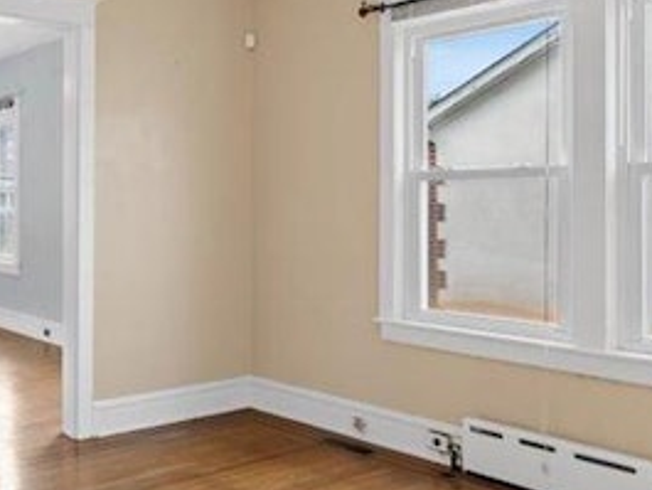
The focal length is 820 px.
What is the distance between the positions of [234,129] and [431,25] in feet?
4.66

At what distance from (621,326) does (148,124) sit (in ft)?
8.58

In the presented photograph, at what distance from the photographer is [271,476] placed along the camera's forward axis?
3965mm

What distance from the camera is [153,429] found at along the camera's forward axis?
15.2 feet

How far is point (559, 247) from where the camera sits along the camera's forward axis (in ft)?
12.7

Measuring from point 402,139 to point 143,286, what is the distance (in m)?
1.67

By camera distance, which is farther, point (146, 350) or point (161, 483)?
point (146, 350)

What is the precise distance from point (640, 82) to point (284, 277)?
89.3 inches

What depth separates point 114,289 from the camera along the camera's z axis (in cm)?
451

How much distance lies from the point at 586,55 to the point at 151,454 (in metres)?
2.78

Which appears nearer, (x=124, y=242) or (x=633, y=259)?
(x=633, y=259)

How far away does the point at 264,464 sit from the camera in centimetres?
414

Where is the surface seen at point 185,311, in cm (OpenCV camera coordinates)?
(-85, 40, 488)

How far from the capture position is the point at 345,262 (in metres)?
4.69

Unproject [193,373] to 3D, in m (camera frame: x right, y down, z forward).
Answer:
(-0.81, 0.77, 4.93)

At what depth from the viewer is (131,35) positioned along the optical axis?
177 inches

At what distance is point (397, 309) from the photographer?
4.46m

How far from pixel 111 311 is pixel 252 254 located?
1.06m

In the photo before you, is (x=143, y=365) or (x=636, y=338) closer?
(x=636, y=338)

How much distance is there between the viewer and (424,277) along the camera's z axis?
4447 millimetres

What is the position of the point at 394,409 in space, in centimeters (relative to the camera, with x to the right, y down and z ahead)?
(33, 85, 448)
